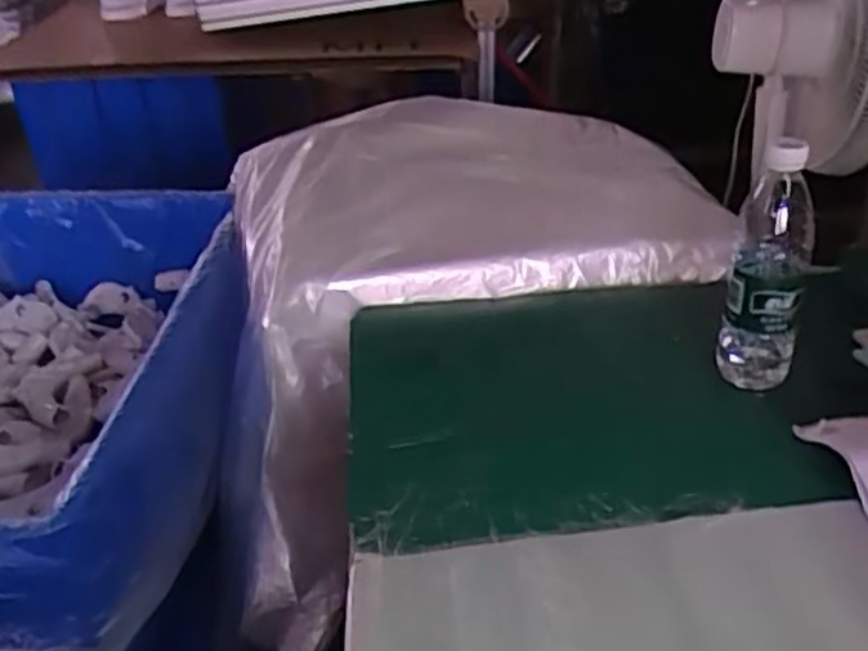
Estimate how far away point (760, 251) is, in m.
0.715
